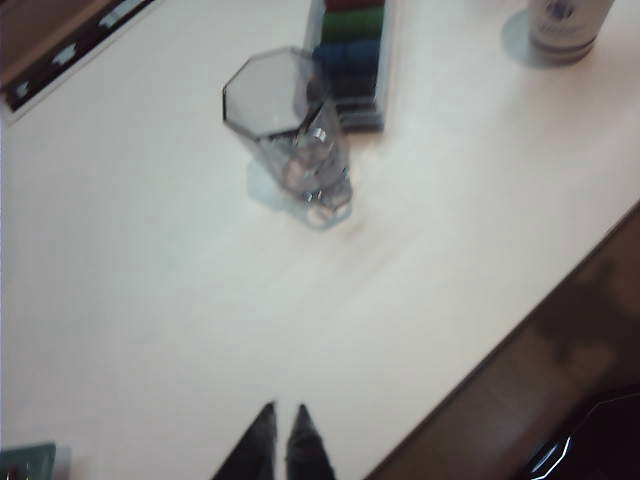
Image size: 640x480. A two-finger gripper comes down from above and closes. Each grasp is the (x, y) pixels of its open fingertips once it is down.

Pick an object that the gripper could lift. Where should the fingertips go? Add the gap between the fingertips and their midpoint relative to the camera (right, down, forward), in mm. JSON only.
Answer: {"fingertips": [[233, 152], [342, 96]], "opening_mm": 90, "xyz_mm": [-30, -86, 334]}

